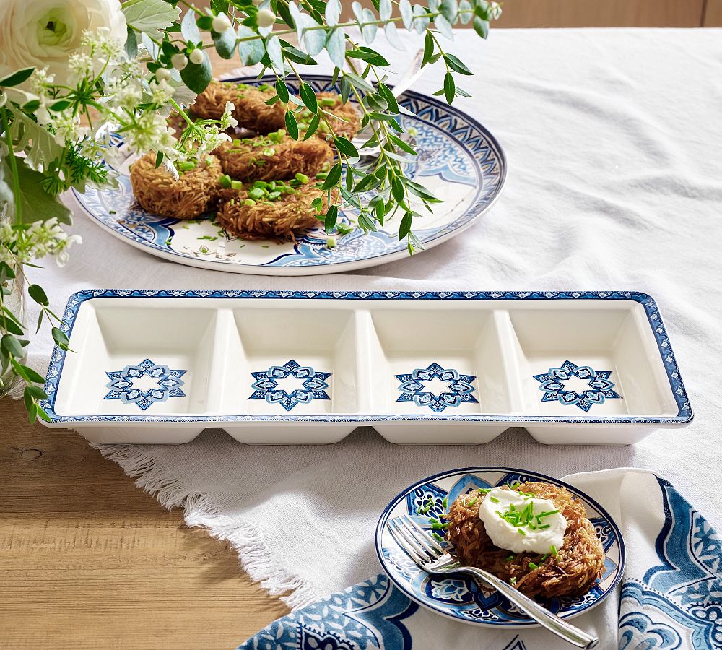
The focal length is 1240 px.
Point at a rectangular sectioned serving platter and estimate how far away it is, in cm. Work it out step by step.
Pixel: (366, 365)
Opposite edges: (53, 365), (674, 365)
Span in pixels = 674 - 53 = 621 px
Real span ≈ 39.5 cm
Distance = focal length × real span / span in pixels = 1240 × 39.5 / 621 = 78.9 cm
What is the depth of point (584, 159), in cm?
103.8
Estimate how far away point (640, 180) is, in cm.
100.1
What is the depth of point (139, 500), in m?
0.71
